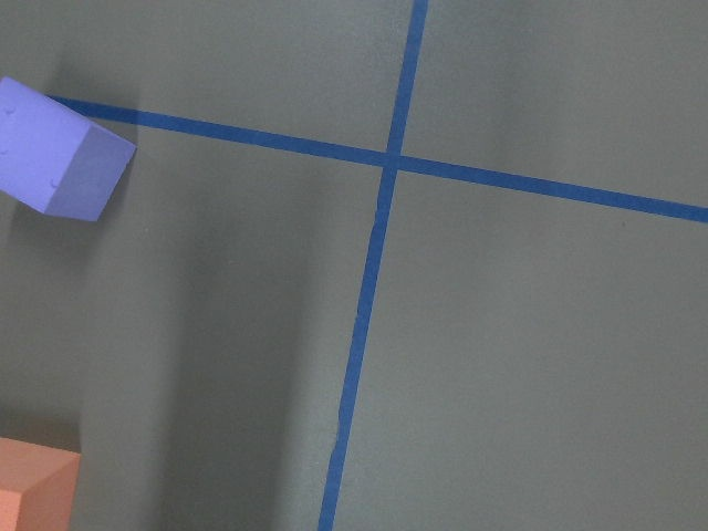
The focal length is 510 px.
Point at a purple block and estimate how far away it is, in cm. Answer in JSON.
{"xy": [61, 149], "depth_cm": 29.9}
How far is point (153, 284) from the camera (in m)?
0.36
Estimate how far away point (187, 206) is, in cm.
35.8
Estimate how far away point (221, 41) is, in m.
0.36
